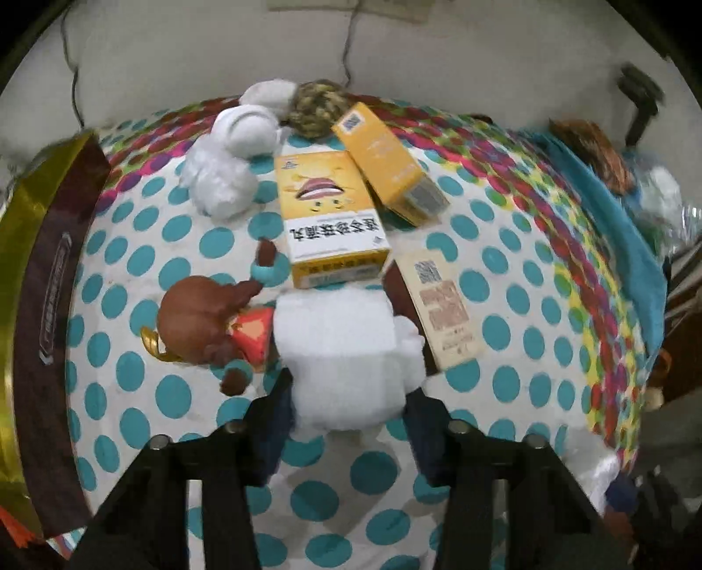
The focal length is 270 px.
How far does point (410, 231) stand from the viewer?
0.177 m

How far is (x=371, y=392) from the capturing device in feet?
0.311

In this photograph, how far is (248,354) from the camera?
11.1 centimetres

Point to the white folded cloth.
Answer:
(342, 351)

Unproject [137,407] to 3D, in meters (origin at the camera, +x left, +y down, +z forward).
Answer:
(0.120, 0.060, 0.111)

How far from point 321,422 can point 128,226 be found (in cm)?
20.2

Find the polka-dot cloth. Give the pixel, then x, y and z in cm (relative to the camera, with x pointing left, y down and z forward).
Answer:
[175, 227], at (12.1, -5.3, 15.7)

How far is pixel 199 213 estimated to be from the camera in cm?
16.4

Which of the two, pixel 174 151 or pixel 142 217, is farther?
pixel 174 151

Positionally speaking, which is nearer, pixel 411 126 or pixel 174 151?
pixel 174 151

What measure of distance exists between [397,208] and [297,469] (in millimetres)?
151

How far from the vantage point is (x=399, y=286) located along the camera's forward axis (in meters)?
0.133

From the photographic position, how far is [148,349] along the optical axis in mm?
103

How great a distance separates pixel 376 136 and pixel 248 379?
15.2 cm

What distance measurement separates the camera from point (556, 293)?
177mm

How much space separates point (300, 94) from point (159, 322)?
19.4cm

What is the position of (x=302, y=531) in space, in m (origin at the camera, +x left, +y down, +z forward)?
(0.023, 0.118, 0.100)

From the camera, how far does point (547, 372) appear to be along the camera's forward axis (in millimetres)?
149

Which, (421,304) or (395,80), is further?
(395,80)

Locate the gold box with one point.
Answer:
[18,271]
